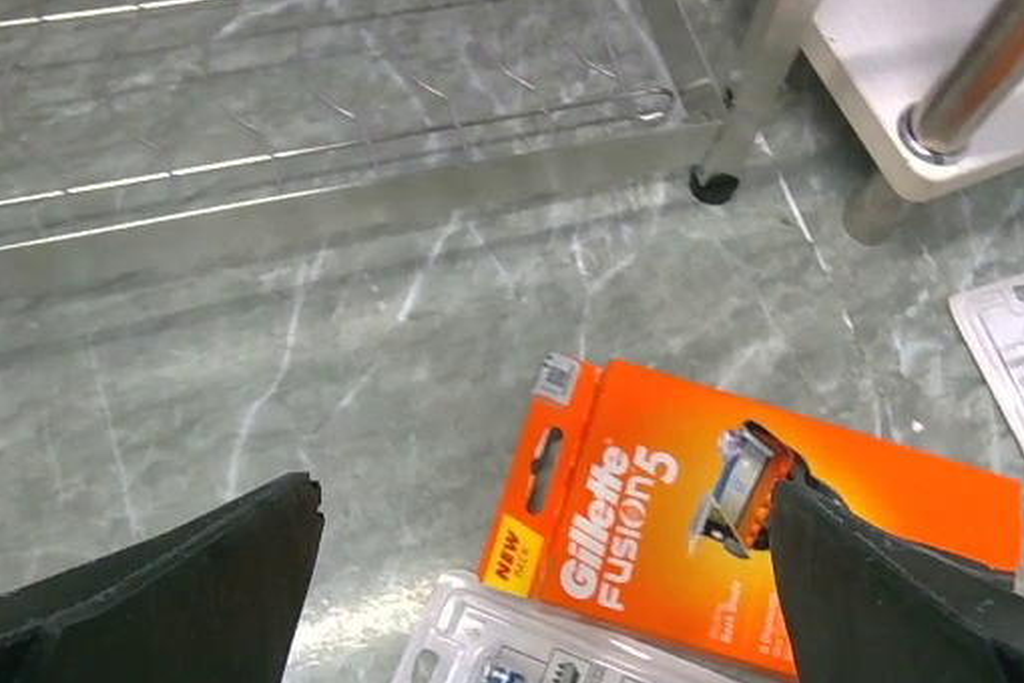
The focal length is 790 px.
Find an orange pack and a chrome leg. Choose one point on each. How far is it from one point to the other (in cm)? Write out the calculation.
Orange pack: at (631, 519), depth ~ 29.6 cm
Chrome leg: at (780, 5), depth ~ 27.2 cm
Offset in the image plane ~ 18.9 cm
Depth offset = 29.6 - 27.2 = 2.4 cm
Straight-line distance = sqrt(offset in the image plane**2 + depth offset**2) = sqrt(18.9**2 + 2.4**2) = 19.1 cm
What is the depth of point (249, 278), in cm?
33.9
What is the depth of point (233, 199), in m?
0.351
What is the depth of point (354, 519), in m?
0.310
